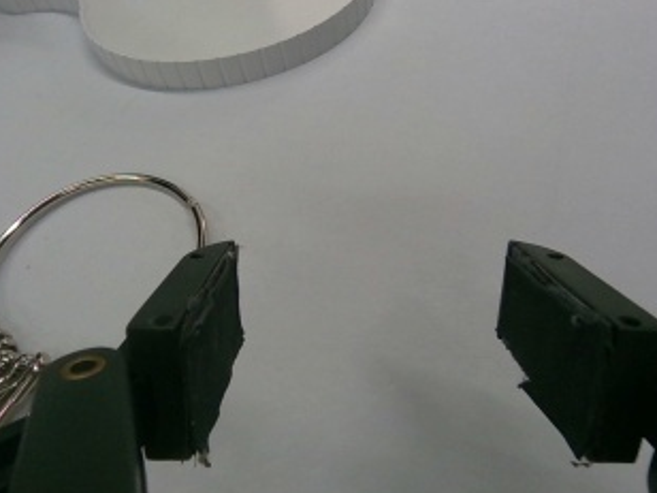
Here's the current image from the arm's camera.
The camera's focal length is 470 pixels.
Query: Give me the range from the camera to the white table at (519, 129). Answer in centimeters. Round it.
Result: about 19 cm
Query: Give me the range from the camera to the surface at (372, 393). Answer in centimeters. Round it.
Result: about 14 cm
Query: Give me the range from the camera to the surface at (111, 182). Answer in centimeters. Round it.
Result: about 20 cm
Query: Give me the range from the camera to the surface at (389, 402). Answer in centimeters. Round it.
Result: about 14 cm
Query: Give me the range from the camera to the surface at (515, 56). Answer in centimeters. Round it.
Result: about 22 cm
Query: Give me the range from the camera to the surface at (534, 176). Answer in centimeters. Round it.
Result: about 18 cm
